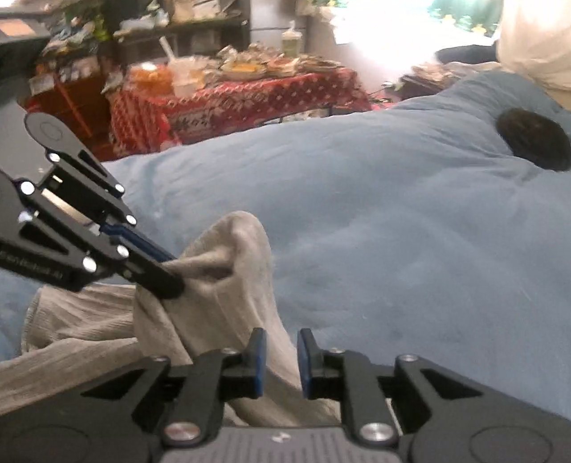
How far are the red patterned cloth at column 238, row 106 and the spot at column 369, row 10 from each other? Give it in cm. 144.0 cm
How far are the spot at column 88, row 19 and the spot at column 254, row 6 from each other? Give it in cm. 138.4 cm
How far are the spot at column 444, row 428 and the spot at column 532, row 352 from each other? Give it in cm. 24.9 cm
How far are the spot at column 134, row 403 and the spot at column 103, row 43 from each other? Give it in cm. 292.5 cm
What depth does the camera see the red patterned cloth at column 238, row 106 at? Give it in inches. 49.4 in
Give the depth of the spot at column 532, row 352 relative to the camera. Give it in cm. 21.0 cm
